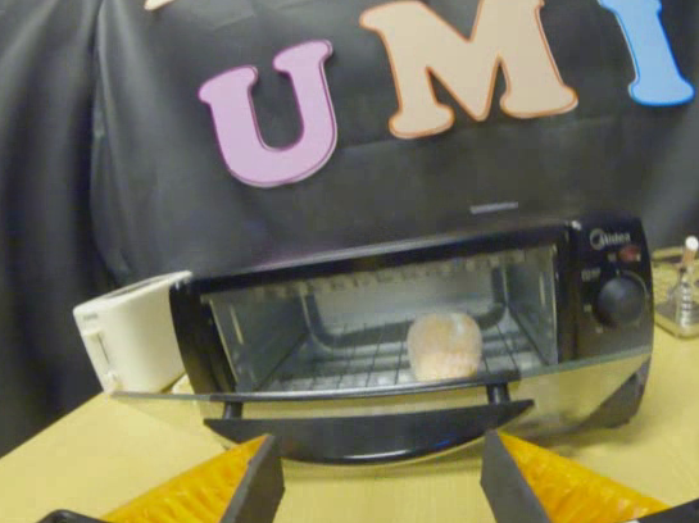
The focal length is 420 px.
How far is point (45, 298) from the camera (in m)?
0.708
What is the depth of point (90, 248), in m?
0.808
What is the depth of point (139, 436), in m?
0.399
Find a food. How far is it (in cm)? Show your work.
Position in the image: (445, 336)
Edges: (408, 349), (481, 342)
Size in pixels = √((481 − 408)² + (349 − 342)²) = 73 px
Actual size ≈ 5.4 cm
Depth = focal length × actual size ÷ size in pixels = 420 × 5.4 ÷ 73 = 31.1 cm
